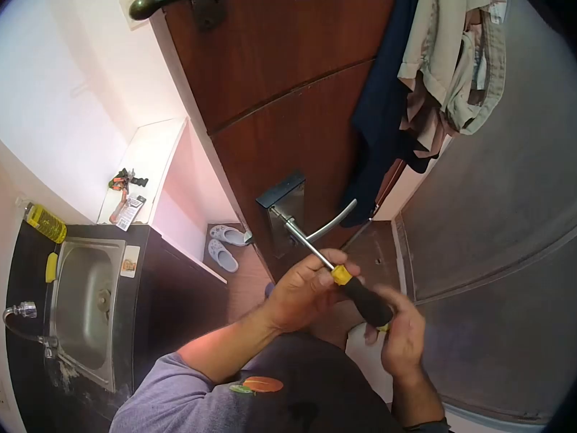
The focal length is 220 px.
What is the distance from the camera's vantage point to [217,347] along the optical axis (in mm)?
274

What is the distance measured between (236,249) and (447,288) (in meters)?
1.243

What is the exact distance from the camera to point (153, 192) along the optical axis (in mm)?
541

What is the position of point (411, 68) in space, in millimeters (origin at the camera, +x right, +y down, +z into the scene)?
(173, -203, 221)

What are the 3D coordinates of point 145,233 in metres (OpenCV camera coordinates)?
(-0.369, 0.044, 0.491)

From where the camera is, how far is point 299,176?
0.981 feet

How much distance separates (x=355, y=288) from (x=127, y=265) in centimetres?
52.9

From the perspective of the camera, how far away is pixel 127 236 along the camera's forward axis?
47.8cm

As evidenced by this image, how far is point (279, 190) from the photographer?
290mm

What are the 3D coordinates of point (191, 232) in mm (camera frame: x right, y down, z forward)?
(-536, 90, 1153)

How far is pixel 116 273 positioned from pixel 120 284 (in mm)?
34

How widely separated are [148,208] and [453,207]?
1170 millimetres

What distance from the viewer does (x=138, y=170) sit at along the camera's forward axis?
1.923ft

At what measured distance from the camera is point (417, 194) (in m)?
1.090

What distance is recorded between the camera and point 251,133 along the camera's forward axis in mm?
196

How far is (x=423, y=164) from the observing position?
627 mm
